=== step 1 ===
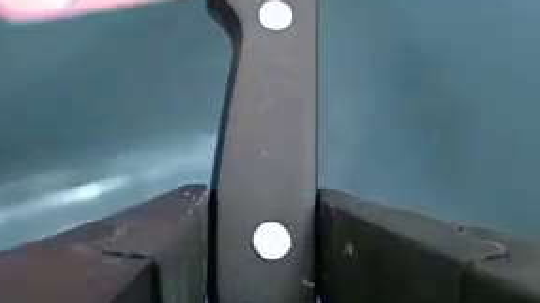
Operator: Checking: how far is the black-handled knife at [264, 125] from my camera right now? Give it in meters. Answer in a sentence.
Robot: I'd estimate 0.105 metres.
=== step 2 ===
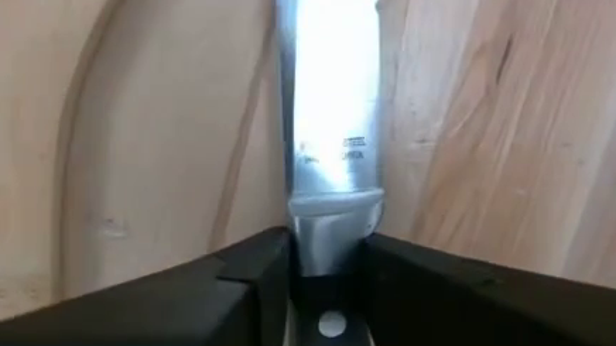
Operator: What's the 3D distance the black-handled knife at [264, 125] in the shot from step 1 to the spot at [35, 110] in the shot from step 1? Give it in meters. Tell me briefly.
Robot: 0.099 metres or so.
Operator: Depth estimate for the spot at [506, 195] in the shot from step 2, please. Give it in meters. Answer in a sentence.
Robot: I'd estimate 0.102 metres.
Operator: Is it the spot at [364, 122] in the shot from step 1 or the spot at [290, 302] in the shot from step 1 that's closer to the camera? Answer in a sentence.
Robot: The closer one is the spot at [290, 302] in the shot from step 1.
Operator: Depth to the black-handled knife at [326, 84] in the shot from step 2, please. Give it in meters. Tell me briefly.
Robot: Close to 0.090 metres.
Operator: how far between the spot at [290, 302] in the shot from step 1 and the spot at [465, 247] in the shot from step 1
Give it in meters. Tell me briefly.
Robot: About 0.036 metres, straight-line.
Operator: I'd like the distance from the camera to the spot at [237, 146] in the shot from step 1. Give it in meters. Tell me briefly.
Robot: Roughly 0.103 metres.
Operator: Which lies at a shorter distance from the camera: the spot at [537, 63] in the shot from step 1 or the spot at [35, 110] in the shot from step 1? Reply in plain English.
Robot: Looks like the spot at [537, 63] in the shot from step 1.
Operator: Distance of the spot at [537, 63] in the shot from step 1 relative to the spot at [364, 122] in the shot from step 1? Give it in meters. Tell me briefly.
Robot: About 0.059 metres apart.
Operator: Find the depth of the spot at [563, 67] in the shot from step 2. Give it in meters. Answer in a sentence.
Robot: Its depth is about 0.099 metres.
